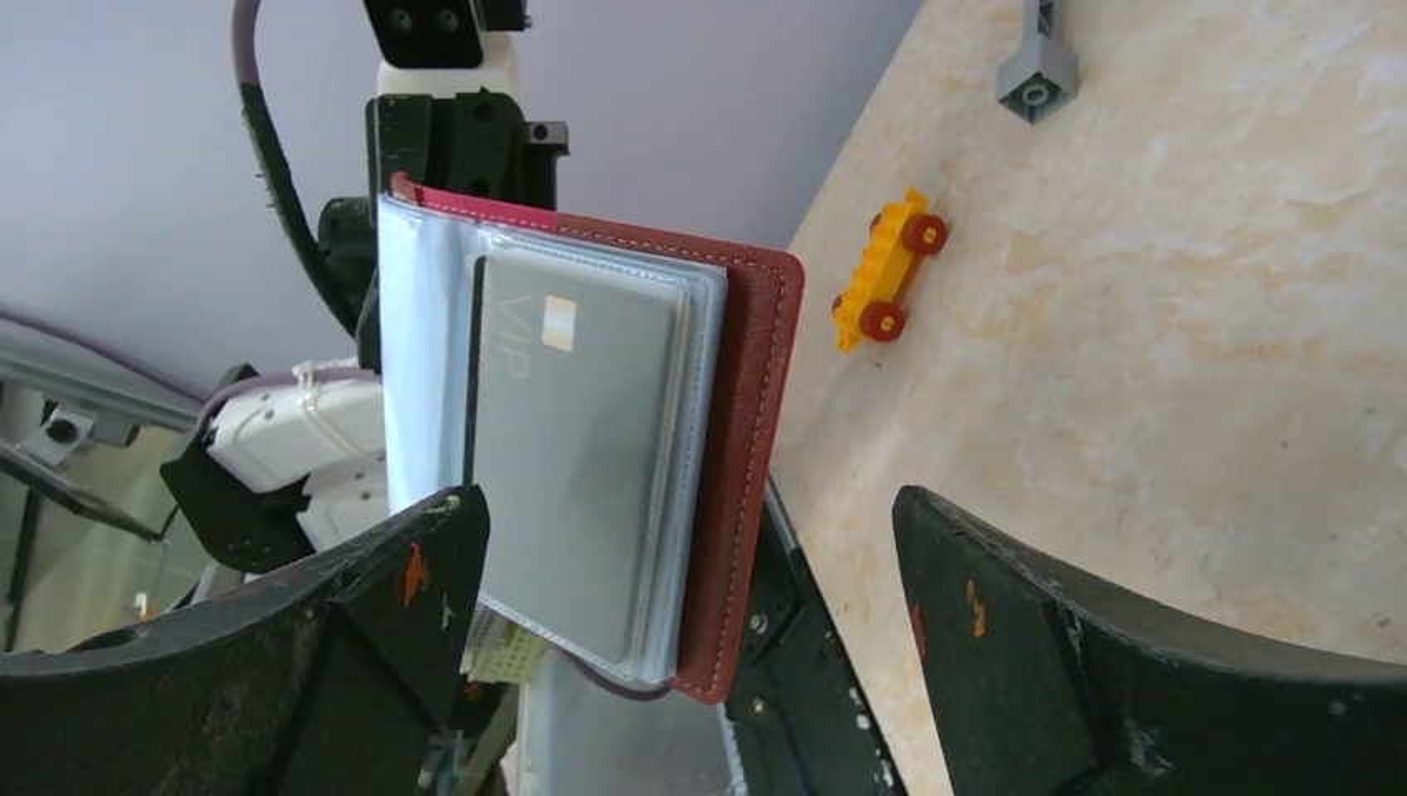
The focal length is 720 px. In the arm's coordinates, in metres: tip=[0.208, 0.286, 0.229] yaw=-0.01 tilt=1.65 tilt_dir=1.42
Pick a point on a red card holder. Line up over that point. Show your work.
Red card holder: pixel (764, 272)
Where the gripper would land: (684, 501)
Offset right in the picture: about 0.045 m
Offset up in the picture: about 0.019 m
Picture right, in the arm's axes = (cos(yaw), sin(yaw)) = (cos(-0.01), sin(-0.01)) = (1.000, -0.010)
Picture up, in the arm's axes = (-sin(yaw), cos(yaw)) = (0.010, 1.000)
Move = offset right * picture right + offset up * picture up = 0.045 * (1.000, -0.010) + 0.019 * (0.010, 1.000) = (0.045, 0.019) m
Target = tip + move = (0.208, 0.286) + (0.045, 0.019) = (0.253, 0.305) m
Length of the move = sqrt(0.045^2 + 0.019^2) = 0.049 m
Already lined up (within 0.02 m)? 0.049 >= 0.02, so no
